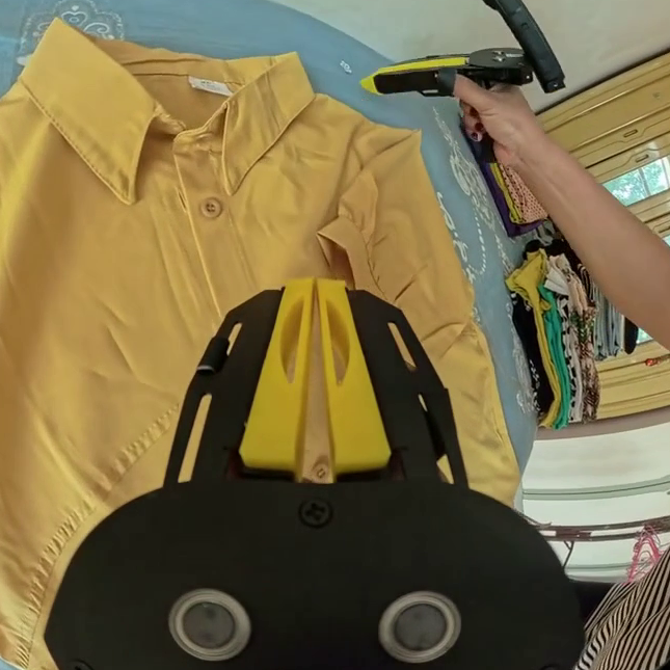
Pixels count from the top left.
Q: how far away is pixel column 259, row 432 from the camera in this shot
Report lengths in inches.
A: 3 inches
Q: Distance of pixel column 85, row 117 from the lens (inches)?
A: 4 inches
Q: How far apart are pixel column 85, row 117 and pixel column 432, row 121 in real space, point to point (inches)?
A: 25 inches
Q: How distant is pixel column 299, row 71 from pixel column 259, row 432 (inches)?
A: 11 inches
Q: If you measured from the camera, how much farther would pixel column 557, row 389 be than pixel column 299, row 71 (inches)?
A: 13 inches
Q: Which one is deeper in the image, pixel column 432, row 121 or pixel column 233, row 171?
A: pixel column 432, row 121
